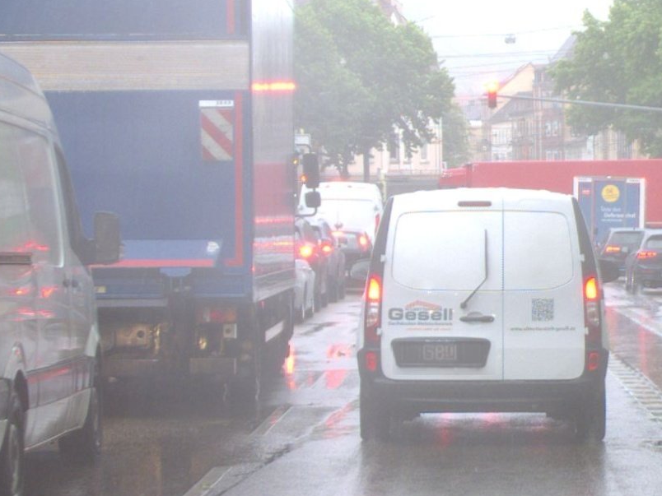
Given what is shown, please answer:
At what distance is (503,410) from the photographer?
63.4 feet

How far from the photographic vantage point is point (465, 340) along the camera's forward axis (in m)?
19.2

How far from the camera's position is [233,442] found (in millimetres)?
22237

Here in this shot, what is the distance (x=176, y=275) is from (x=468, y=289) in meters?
3.82

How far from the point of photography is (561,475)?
62.6 feet

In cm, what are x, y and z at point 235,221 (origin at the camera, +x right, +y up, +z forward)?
(-75, 20, 2230)

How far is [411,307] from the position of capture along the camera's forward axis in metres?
19.2

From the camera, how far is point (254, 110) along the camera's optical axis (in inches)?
873

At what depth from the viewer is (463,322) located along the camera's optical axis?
19.2 m

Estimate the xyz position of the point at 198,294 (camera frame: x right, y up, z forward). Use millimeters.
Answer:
(-1047, -371, 22335)

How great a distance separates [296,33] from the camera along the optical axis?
73.6 ft

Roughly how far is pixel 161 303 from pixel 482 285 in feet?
13.0

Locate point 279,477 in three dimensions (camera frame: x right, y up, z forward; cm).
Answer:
(-41, -180, 2234)

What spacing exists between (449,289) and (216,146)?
368 cm

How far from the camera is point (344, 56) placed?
877 inches

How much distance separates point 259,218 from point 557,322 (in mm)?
3844
